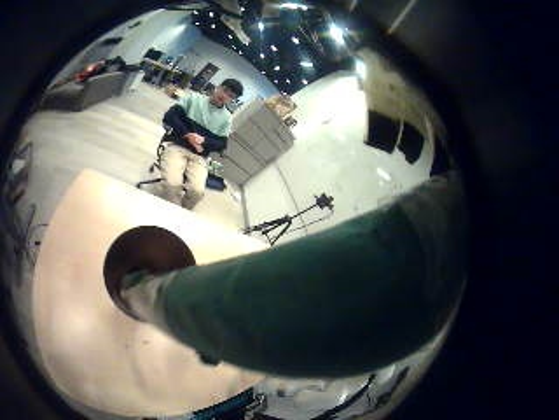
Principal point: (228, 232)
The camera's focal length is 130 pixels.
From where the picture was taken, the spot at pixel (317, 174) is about 1.34 m away.
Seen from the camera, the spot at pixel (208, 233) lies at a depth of 0.56 m.
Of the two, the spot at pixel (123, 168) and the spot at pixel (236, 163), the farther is the spot at pixel (236, 163).
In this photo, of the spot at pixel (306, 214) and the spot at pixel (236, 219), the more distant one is the spot at pixel (236, 219).
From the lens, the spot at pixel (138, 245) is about 0.15 m away.
